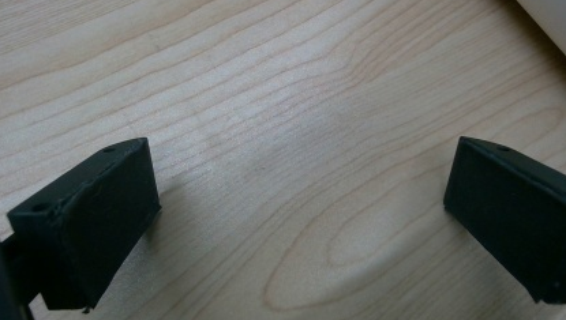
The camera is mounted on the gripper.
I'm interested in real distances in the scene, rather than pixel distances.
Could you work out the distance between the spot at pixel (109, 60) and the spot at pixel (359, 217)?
Approx. 0.114 metres

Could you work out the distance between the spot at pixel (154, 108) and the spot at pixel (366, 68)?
Approx. 0.085 metres

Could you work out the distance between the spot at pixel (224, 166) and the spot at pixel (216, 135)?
Approx. 0.013 metres

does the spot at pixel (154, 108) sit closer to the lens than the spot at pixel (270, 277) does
No

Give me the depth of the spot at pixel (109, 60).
Approx. 0.118 metres

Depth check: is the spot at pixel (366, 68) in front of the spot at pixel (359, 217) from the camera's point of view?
No

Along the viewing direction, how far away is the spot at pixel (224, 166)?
Approx. 0.104 metres

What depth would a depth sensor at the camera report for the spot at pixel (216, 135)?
Approx. 0.108 metres

